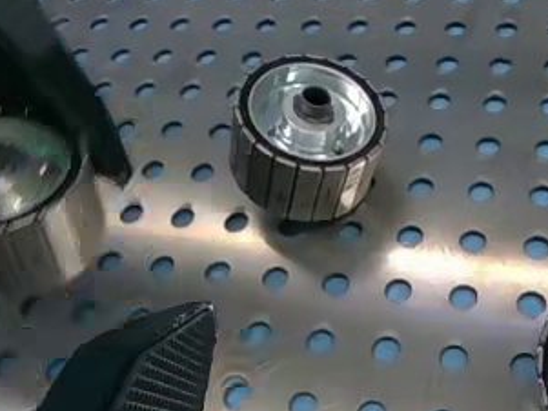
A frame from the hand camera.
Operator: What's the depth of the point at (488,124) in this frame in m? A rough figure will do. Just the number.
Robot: 0.20
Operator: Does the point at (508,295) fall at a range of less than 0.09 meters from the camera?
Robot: No.
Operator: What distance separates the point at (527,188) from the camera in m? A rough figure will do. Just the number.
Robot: 0.19
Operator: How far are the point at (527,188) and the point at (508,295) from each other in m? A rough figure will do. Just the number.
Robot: 0.03
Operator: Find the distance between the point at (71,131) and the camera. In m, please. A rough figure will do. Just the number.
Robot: 0.18
